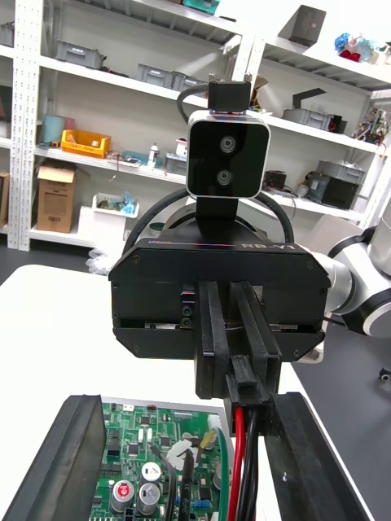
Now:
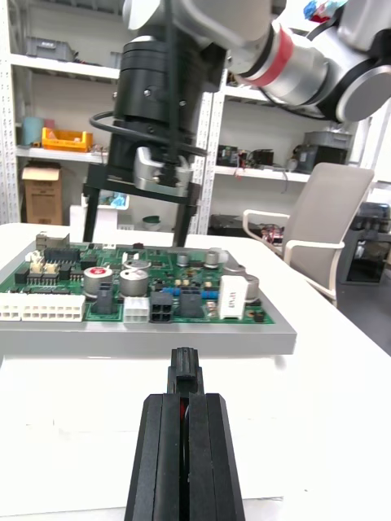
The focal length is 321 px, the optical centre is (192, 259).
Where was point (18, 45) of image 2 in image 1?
[48, 42]
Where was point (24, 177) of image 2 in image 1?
[39, 176]
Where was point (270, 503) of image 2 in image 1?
out of view
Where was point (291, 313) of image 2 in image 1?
hidden
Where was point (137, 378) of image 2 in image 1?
out of view
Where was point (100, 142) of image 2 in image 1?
[117, 148]
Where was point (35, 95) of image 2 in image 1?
[59, 93]
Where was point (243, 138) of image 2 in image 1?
hidden
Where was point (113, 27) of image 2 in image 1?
[144, 36]
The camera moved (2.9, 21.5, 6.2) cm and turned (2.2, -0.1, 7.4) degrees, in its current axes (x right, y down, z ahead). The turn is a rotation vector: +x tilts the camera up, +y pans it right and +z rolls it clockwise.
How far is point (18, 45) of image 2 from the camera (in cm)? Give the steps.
Match in image 1: (48, 42)
Lens distortion: too large to triangulate
Estimated depth ≈ 213.2 cm
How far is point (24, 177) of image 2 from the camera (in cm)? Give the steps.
Match in image 1: (39, 176)
Lens distortion: small
With the camera's turn undone = (39, 176) rotated by (-2.2, 0.1, -7.4) degrees = (32, 209)
Parallax in y = 209 - 177 = 32 px
Pixels from centre = 209 - 259 = -50 px
Depth = (focal length × move down - pixels from centre × move ahead) / parallax = (321 × 21.5 - (-50) × 6.2) / 32 = (6901.5 - (-310)) / 32 = 7211.5 / 32 = 225.4 cm
